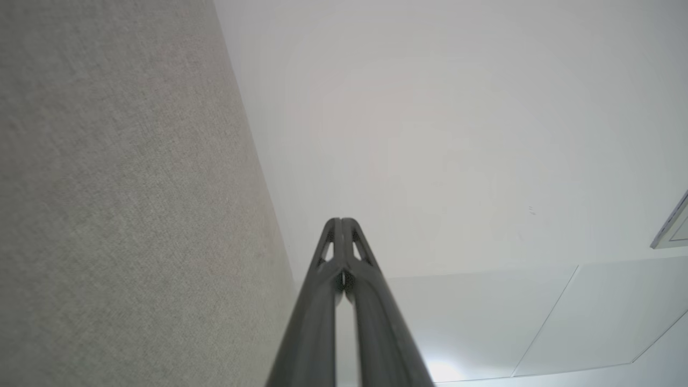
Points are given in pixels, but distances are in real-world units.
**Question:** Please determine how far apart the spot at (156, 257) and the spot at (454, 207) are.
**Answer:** Approximately 58.7 centimetres.

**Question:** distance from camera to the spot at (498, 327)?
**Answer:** Approximately 89.4 centimetres.

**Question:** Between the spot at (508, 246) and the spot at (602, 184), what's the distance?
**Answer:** Approximately 23.7 centimetres.

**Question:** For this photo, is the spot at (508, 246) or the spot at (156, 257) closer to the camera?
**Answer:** The spot at (156, 257).

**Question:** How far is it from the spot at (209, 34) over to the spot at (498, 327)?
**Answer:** Approximately 113.9 centimetres.

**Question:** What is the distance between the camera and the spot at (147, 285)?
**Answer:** Approximately 17.4 centimetres.

